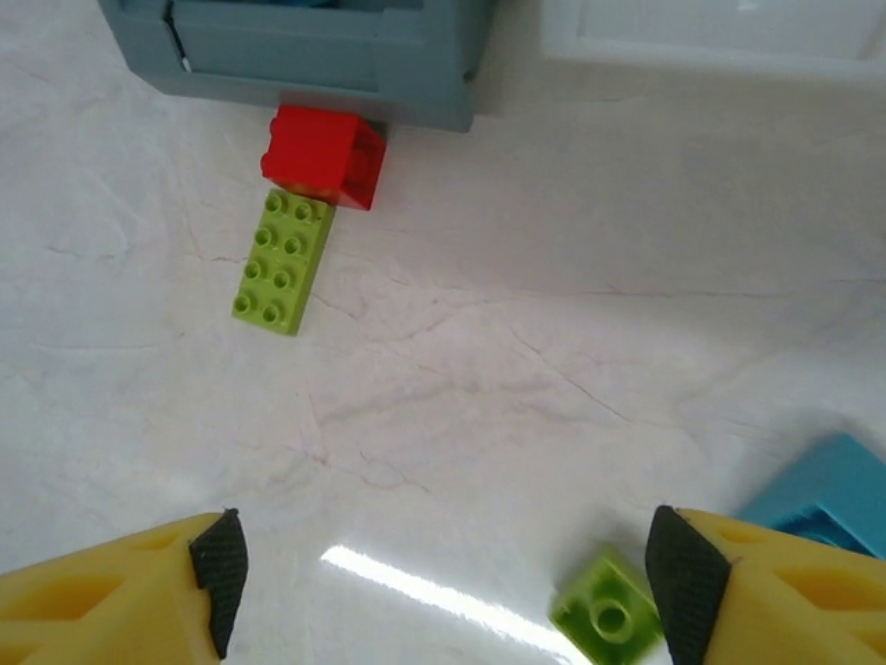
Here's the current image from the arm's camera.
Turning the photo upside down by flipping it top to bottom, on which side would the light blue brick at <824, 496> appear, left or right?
right
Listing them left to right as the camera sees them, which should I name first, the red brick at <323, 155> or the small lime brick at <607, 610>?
the red brick
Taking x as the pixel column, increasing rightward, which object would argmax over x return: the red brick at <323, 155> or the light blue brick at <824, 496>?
the light blue brick
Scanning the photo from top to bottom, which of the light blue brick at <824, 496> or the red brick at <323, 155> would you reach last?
the light blue brick
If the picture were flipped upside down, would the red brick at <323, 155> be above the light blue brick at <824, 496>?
no
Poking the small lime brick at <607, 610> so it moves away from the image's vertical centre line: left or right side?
left
